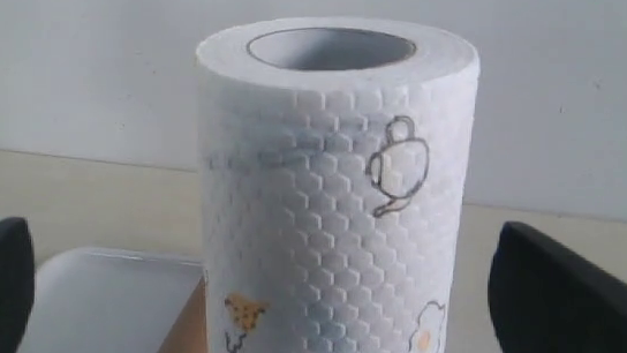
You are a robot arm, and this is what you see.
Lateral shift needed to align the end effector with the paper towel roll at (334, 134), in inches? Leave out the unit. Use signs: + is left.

-0.7

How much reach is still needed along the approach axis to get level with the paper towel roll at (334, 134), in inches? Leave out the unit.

1.0

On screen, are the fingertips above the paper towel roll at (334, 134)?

no

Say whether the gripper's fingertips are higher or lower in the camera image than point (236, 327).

higher

